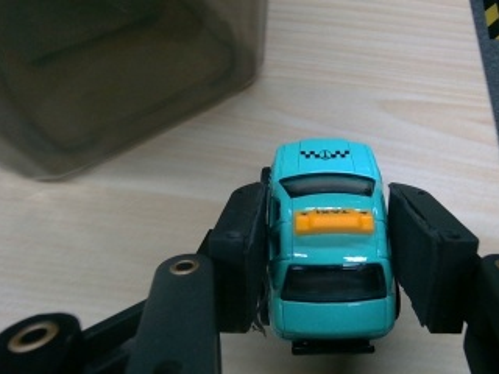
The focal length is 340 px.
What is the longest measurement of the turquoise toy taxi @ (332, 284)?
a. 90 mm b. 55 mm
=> b
